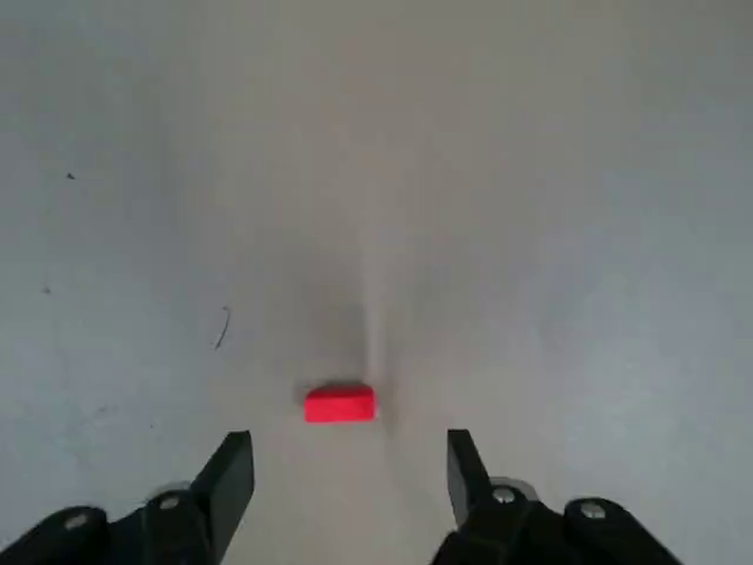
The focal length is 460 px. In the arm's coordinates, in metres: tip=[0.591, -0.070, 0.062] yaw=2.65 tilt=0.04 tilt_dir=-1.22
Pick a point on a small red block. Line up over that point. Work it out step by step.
Small red block: at (333, 403)
Where the gripper would land: (362, 398)
Gap right in the picture ≈ -0.012 m
Gap up in the picture ≈ -0.002 m
Picture right, in the arm's axes = (cos(yaw), sin(yaw)) = (cos(2.65), sin(2.65)) = (-0.882, 0.472)
Picture up, in the arm's axes = (-sin(yaw), cos(yaw)) = (-0.472, -0.882)
Move = gap right × picture right + gap up × picture up = -0.012 × (-0.882, 0.472) + (-0.002) × (-0.472, -0.882) = (0.012, -0.004) m
Goal = tip + move = (0.591, -0.070) + (0.012, -0.004) = (0.603, -0.074) m
Length of the move = √(0.012² + (-0.004)²) = 0.013 m
Already lined up (within 0.02 m)? 0.013 < 0.02, so yes
